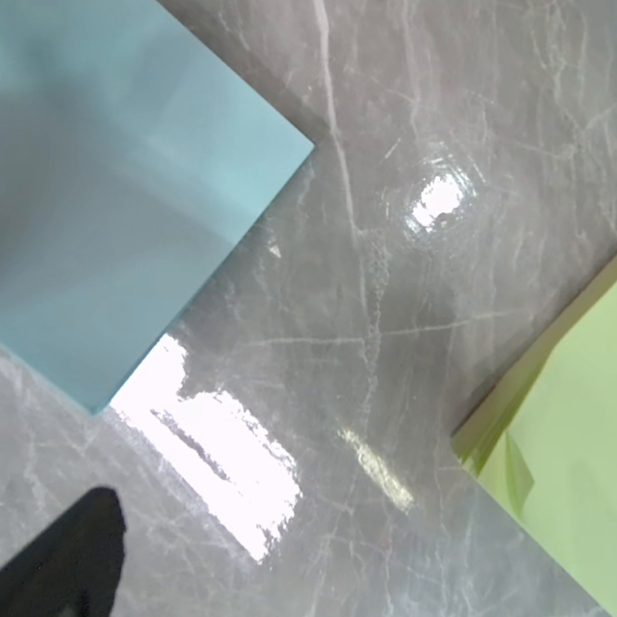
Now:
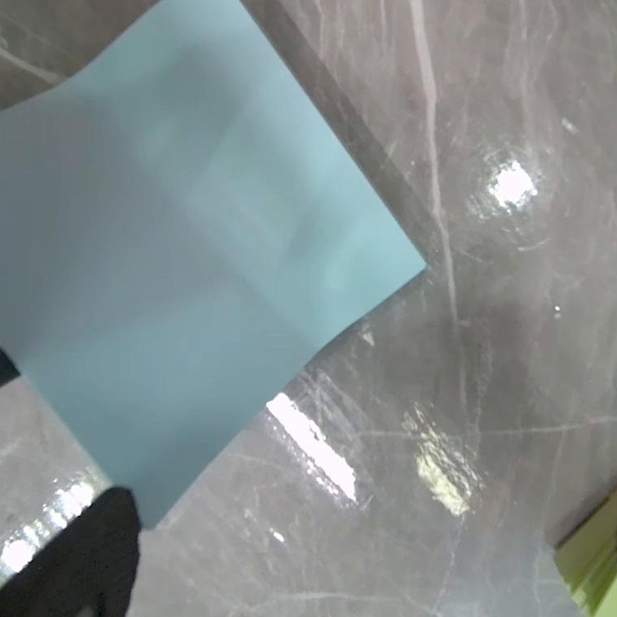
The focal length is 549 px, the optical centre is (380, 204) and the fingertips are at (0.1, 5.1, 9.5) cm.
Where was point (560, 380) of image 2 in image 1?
[448, 282]
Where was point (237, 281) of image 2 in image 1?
[148, 193]
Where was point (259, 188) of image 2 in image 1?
[160, 116]
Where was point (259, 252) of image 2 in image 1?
[164, 173]
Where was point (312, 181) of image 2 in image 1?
[209, 106]
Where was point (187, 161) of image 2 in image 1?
[87, 93]
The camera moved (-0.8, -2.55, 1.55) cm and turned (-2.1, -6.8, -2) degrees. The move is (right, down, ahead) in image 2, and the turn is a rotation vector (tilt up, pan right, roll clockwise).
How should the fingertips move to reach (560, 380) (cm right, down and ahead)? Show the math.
In image 1: (448, 282)
Lens distortion: small
With the camera's turn undone = (448, 282) rotated by (2.1, 6.8, 2) degrees = (512, 267)
Shift in y = 267 - 380 = -113 px
Pixels from centre = 267 - 204 = 63 px
Depth = (focal length * move down - pixels from centre * move ahead) / shift = (549 * (-2.55) - 63 * 1.55) / (-113) = (-1399.95 - 97.65) / (-113) = -1497.6 / (-113) = 13.3 cm
Right of the camera ≈ 4.4 cm
Down from the camera ≈ 4.0 cm
Offset = (right, down, depth) - fingertips = (4.4, 4.0, 13.3) - (0.1, 5.1, 9.5) = (4.3, -1.1, 3.8) cm
Between the fingers? no
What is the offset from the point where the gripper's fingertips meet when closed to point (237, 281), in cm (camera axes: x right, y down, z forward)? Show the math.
In image 1: (148, 193)
Lens distortion: small
With the camera's turn undone = (148, 193) rotated by (2.1, 6.8, 2) degrees = (222, 167)
Shift in y = 167 - 281 = -114 px
Pixels from centre = 167 - 204 = -37 px
Depth = (focal length * move down - pixels from centre * move ahead) / shift = (549 * (-2.55) - (-37) * 1.55) / (-114) = (-1399.95 - (-57.35)) / (-114) = -1342.6 / (-114) = 11.8 cm
Right of the camera ≈ -3.1 cm
Down from the camera ≈ 1.5 cm
Offset = (right, down, depth) - fingertips = (-3.1, 1.5, 11.8) - (0.1, 5.1, 9.5) = (-3.2, -3.6, 2.3) cm
Between the fingers? no
